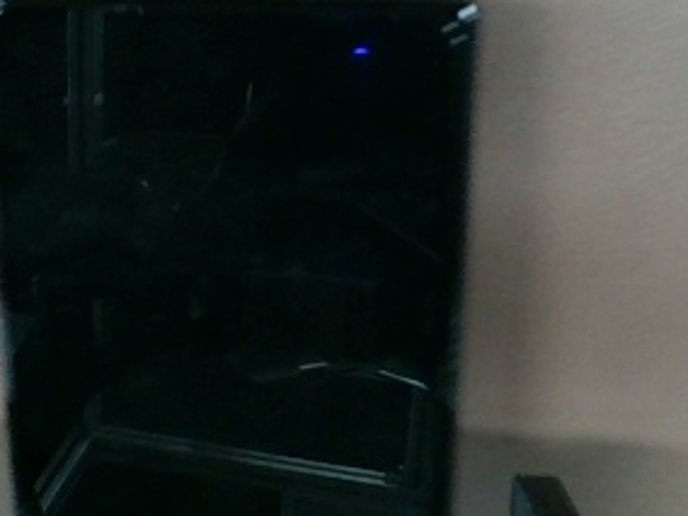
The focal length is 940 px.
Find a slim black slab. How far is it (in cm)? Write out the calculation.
Location: (228, 333)
Edges: (3, 348), (459, 348)
Size in pixels = 459 - 3 = 456 px
Physical size ≈ 6.9 cm
Distance = focal length * physical size / size in pixels = 940 * 6.9 / 456 = 14.2 cm
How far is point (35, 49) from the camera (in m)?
0.131
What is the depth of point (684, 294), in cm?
14.4
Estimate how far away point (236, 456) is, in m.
0.145
